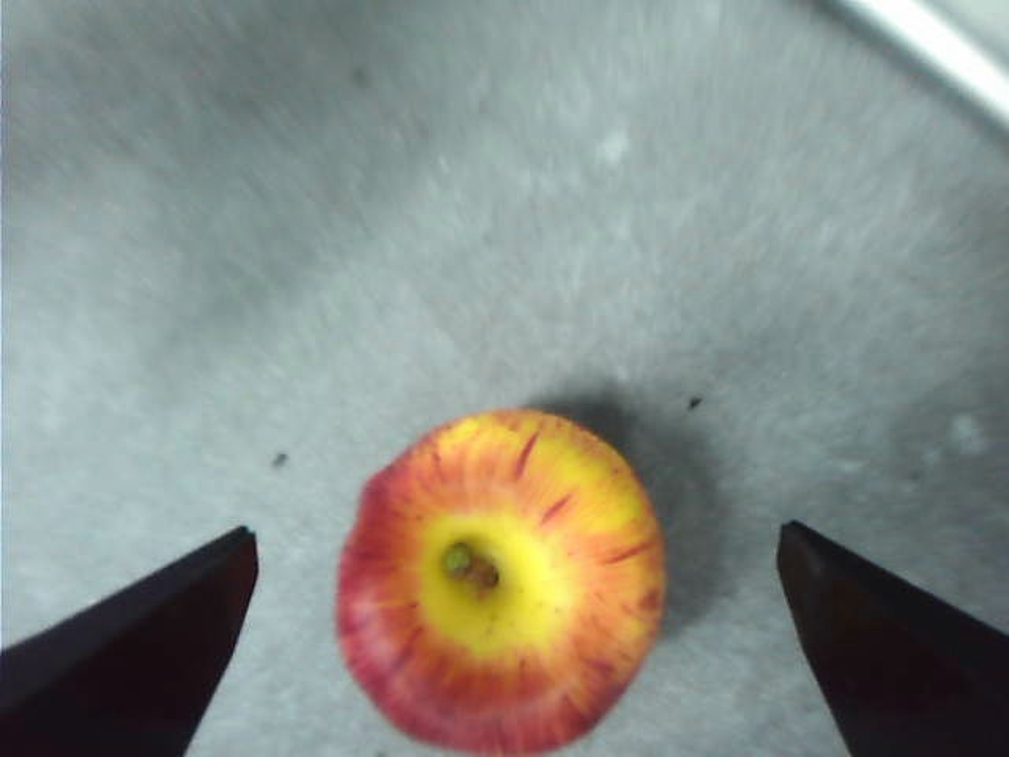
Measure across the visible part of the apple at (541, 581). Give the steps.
Real size ≈ 6.6 cm
Endpoints: (338, 581), (664, 581)
Apparent size = 664 - 338 = 326 px
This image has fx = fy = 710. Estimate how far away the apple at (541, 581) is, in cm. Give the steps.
Distance from the camera = focal length * real size / apparent size = 710 * 6.6 / 326 = 14.4 cm
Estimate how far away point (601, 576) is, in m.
0.134
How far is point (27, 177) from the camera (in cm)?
24.1
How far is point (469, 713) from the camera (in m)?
0.132
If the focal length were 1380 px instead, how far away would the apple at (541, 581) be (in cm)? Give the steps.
Distance from the camera = focal length * real size / apparent size = 1380 * 6.6 / 326 = 27.9 cm
